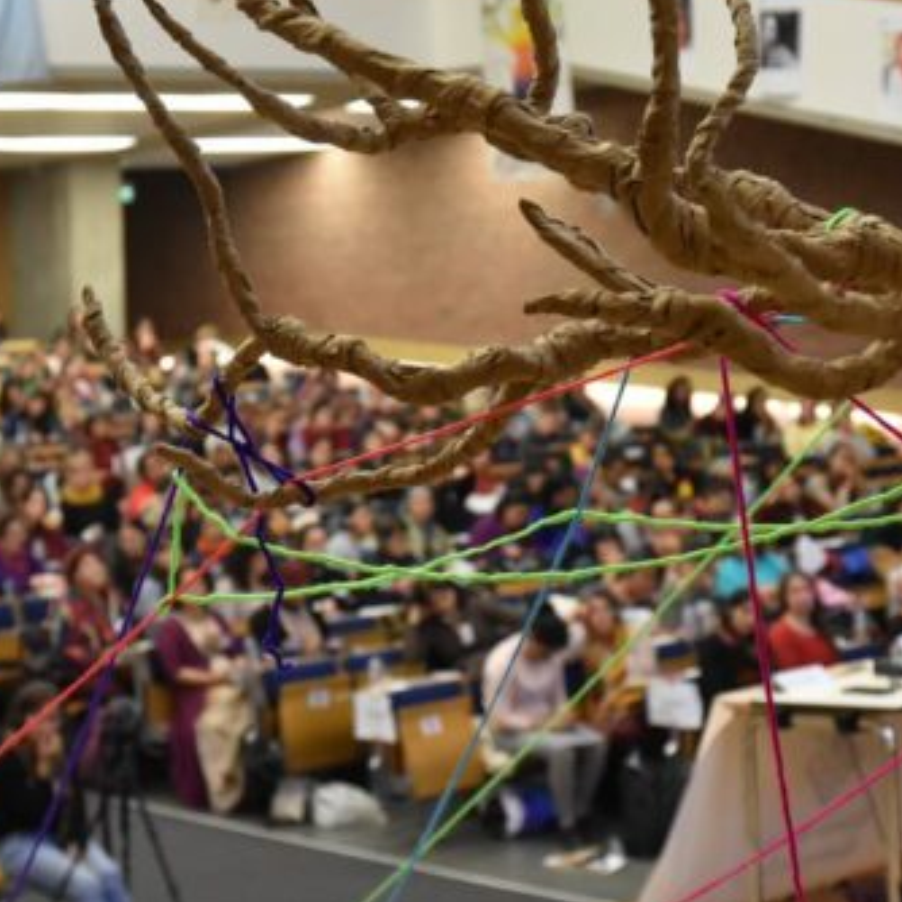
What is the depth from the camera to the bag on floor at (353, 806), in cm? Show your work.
Edge pixels: (310, 816), (387, 814)
Actual span across the line of sight ≈ 31.5 cm
Apparent span = √((387 − 310)² + (816 − 814)²) = 77 px
Focal length ≈ 2320 px
Depth = focal length × actual span / apparent span = 2320 × 31.5 / 77 = 949.1 cm
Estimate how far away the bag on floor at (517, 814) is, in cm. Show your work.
Edge pixels: (488, 809), (553, 809)
Actual span across the line of sight ≈ 25.8 cm
Apparent span = 553 − 488 = 65 px
Depth = focal length × actual span / apparent span = 2320 × 25.8 / 65 = 920.9 cm
